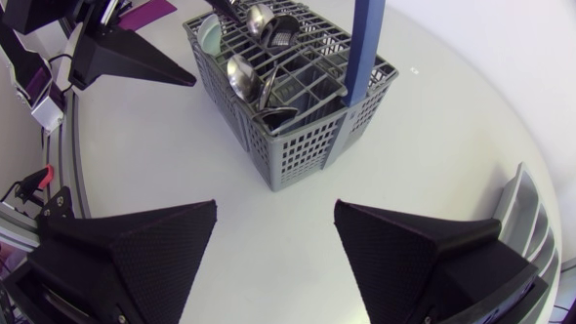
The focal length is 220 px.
Operator: Taking depth into account, what's the distance between the blue handle at 364,48 and the spot at 151,101 (m)? A rough figure will do.
Robot: 0.34
Operator: Out of the blue handle at 364,48 and the spot at 239,72, which is closer in?
Robot: blue handle at 364,48
Operator: Give me the depth of the spot at 151,101. Report lengths in m. A rough figure will do.
Robot: 0.31
Operator: The spot at 383,219 or the spot at 89,135: which one is farther away from the camera?
Robot: spot at 89,135
Operator: How do the spot at 289,87 and the spot at 375,214 compare, which is closer to the camera?
Robot: spot at 375,214
